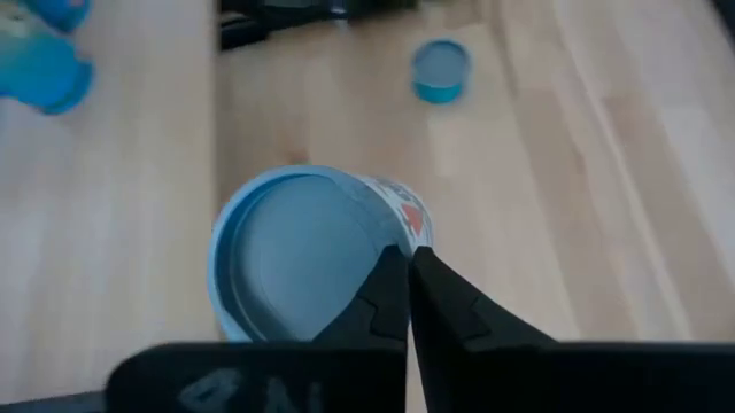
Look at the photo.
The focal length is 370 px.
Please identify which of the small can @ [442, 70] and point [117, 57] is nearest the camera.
Point [117, 57].

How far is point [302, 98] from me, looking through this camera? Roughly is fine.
46 cm.

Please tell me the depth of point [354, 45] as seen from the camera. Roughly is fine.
47 cm.

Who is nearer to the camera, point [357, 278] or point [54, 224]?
Point [357, 278].

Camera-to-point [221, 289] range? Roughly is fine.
12 cm.

